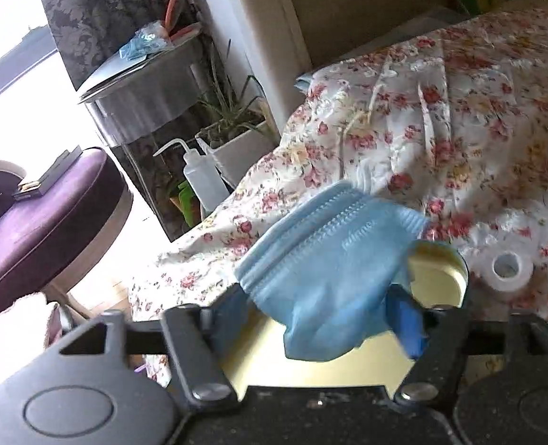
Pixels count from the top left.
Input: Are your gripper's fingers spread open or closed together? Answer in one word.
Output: Open
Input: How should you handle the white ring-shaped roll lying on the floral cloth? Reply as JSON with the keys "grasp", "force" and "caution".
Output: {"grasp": "close the fingers on opposite sides of the outer rim", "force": "light to moderate", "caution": "avoid catching the cloth underneath and don't let it roll away"}
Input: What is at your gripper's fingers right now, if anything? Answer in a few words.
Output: A blue face mask
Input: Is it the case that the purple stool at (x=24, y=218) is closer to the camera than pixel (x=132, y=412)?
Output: No
